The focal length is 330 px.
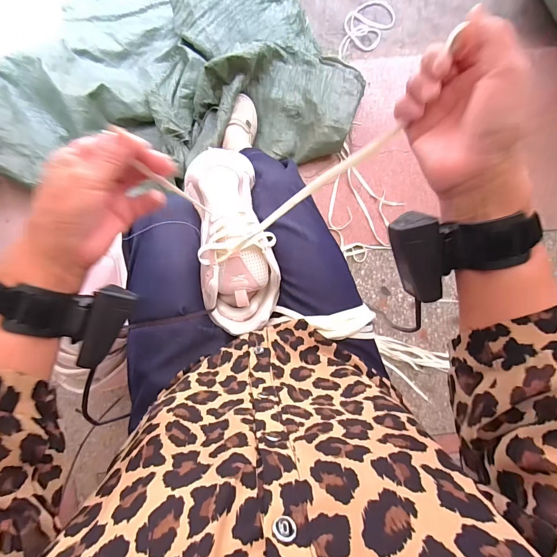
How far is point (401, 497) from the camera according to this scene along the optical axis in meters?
0.17

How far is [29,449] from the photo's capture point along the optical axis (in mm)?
227

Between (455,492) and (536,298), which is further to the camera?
(536,298)

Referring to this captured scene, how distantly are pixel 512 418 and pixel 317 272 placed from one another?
0.27 m

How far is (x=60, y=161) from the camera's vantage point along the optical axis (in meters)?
0.25

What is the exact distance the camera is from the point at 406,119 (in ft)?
0.88

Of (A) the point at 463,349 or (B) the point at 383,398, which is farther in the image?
(B) the point at 383,398

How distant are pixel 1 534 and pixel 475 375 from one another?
342 mm

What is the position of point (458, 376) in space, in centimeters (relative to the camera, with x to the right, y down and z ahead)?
(14.7, 8.0, 26.7)

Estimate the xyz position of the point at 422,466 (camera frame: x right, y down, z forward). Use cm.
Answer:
(8.9, 11.6, 19.9)

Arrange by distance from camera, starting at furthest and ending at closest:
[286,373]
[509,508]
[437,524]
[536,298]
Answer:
[286,373] → [536,298] → [509,508] → [437,524]

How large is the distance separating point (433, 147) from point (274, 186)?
25.8 cm

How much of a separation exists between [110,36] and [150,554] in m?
1.05

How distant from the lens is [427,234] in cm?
24.4

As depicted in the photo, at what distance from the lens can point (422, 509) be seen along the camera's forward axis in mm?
168

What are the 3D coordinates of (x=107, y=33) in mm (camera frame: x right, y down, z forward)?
(-423, -603, 820)

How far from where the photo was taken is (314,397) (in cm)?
31.9

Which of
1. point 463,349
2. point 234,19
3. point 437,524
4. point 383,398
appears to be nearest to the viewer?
point 437,524

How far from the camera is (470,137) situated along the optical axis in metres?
0.23

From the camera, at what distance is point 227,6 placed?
81.9 centimetres

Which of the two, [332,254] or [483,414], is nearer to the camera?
[483,414]

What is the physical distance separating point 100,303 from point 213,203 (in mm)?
210

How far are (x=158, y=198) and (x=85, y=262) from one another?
0.08 meters
